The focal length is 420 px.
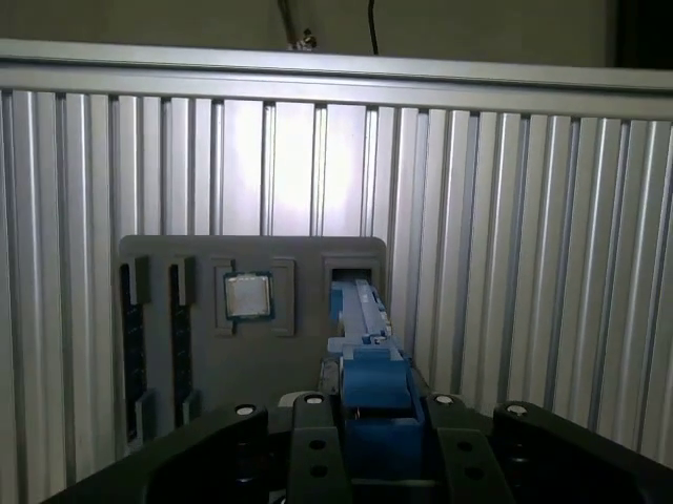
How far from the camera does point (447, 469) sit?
8.1 centimetres

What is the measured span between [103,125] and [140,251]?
10.1 cm

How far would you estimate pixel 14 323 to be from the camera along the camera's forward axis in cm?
33.1

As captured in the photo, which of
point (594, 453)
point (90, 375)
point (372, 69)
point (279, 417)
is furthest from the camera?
point (90, 375)

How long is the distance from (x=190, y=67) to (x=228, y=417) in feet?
0.948

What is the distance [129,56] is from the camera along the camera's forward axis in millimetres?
308

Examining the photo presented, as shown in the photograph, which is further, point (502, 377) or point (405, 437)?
point (502, 377)

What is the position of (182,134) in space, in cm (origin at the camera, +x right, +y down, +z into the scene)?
(-11.9, -9.4, 31.7)

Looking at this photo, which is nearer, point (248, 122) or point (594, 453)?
point (594, 453)

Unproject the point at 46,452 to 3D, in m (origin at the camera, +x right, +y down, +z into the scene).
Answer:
(-0.242, 0.163, 0.342)

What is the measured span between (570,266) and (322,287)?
20.1cm

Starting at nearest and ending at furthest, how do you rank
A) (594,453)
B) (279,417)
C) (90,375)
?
(594,453), (279,417), (90,375)

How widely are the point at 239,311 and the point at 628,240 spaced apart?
31.4 cm

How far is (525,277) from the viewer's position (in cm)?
33.3

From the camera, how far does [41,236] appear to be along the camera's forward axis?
32.4 centimetres

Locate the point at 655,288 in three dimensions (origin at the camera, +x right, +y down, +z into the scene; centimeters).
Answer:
(26.1, 2.6, 33.6)

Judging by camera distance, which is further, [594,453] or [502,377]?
[502,377]

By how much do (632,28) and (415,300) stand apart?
112.5 centimetres

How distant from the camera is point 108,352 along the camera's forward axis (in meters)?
0.334

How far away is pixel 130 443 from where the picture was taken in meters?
0.311

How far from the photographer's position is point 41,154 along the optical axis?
31.7 centimetres

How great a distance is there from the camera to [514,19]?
3.296 ft

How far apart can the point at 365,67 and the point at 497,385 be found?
0.276 m
